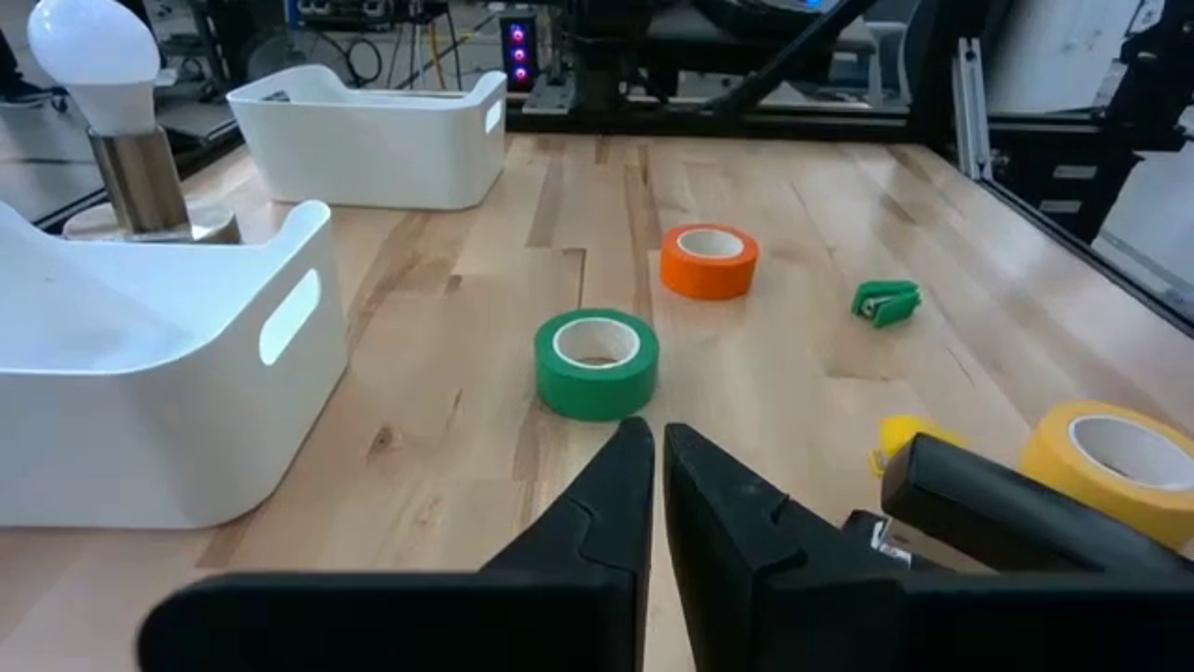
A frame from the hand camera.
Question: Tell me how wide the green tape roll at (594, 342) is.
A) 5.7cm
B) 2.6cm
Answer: A

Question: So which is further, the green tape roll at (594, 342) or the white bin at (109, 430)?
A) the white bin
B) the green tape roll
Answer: B

